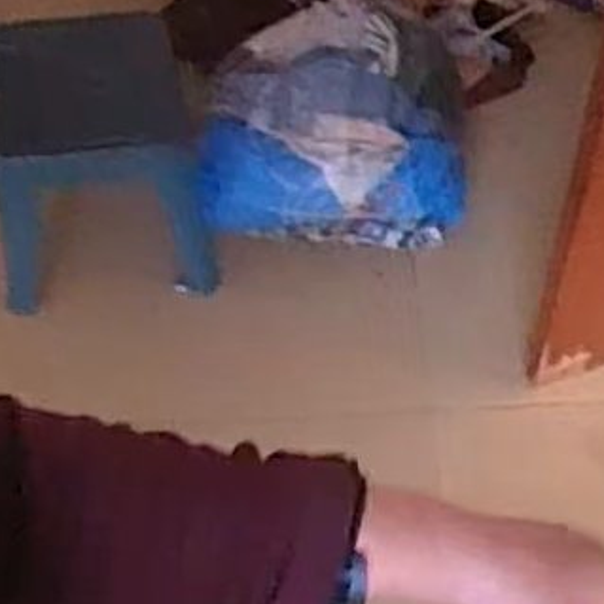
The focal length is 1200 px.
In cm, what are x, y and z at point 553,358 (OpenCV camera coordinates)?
(38.9, 8.7, 183.2)

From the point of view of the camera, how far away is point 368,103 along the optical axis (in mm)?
1776

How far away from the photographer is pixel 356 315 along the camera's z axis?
1868mm

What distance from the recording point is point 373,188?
1809 mm

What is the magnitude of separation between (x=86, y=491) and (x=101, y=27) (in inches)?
53.89

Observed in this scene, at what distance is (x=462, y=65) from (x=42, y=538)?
5.850 feet

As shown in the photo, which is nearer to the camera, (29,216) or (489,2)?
(29,216)

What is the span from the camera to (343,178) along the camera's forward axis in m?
1.786

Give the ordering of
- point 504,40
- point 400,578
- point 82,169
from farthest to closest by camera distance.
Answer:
point 504,40
point 82,169
point 400,578

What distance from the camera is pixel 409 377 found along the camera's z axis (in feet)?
6.114

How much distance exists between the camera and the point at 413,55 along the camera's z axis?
6.045 ft

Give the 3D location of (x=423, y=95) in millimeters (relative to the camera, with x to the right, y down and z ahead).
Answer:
(184, -313, 1829)

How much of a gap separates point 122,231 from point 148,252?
0.166 feet

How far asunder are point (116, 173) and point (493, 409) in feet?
2.184

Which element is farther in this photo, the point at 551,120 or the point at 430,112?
the point at 551,120

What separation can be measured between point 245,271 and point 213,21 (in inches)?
21.47

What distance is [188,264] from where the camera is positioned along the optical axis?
182.9 cm

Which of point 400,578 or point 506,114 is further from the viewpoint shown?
point 506,114

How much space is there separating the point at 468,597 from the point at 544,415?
134.6cm

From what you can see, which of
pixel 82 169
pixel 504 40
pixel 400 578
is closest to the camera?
pixel 400 578

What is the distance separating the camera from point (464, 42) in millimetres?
2198

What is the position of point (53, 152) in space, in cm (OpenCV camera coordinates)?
(-32.3, -19.5, 160.6)

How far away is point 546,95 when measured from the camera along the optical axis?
2261 mm
